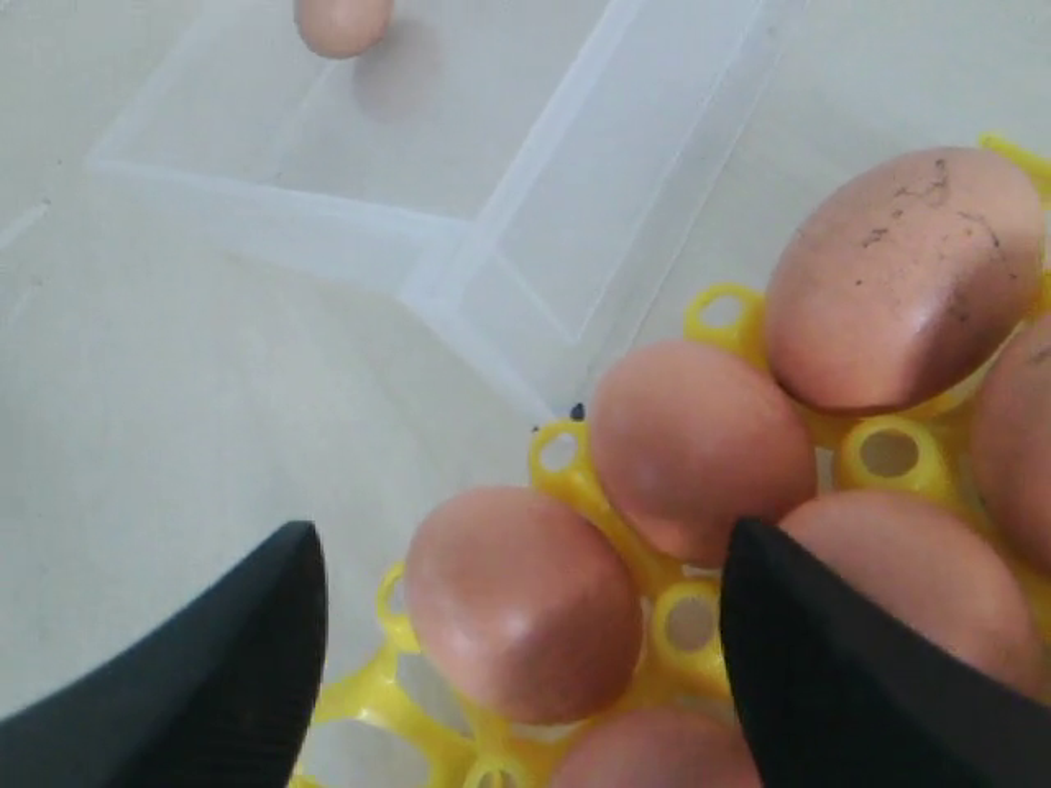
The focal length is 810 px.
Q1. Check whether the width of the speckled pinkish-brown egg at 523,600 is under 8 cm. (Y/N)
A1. Y

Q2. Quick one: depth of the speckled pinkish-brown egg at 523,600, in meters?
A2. 0.150 m

